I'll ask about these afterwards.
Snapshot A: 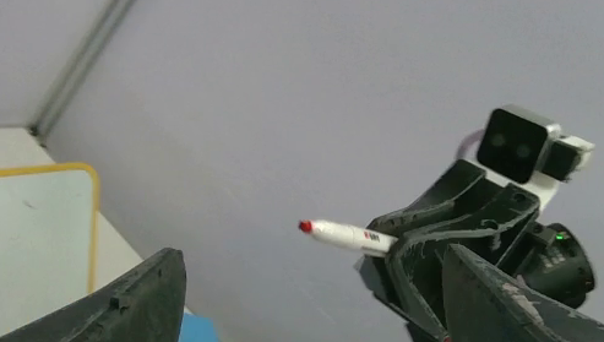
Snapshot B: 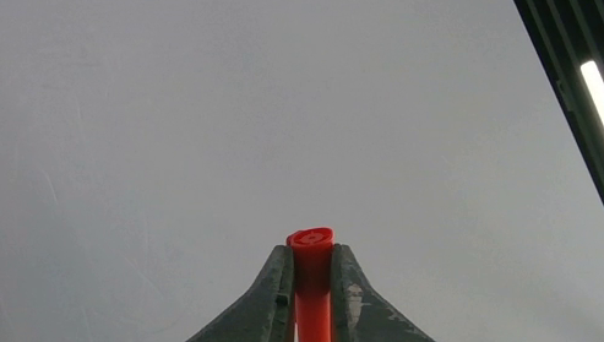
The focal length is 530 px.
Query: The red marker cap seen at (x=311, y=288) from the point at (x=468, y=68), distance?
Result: 75.3 centimetres.
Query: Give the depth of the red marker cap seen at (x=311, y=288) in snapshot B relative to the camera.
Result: 14.5 centimetres.
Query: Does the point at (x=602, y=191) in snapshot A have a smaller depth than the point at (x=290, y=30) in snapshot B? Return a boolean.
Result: True
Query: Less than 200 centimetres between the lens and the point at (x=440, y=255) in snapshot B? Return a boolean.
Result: True
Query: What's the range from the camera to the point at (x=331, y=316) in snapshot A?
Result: 85.9 centimetres.
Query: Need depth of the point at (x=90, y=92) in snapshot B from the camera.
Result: 78.7 centimetres.
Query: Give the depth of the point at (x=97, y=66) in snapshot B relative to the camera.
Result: 79.1 centimetres.
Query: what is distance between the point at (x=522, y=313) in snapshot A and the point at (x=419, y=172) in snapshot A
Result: 71.0 centimetres.
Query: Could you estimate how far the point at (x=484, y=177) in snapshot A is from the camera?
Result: 32.4 centimetres.
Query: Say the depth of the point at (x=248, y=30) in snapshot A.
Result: 85.7 centimetres.
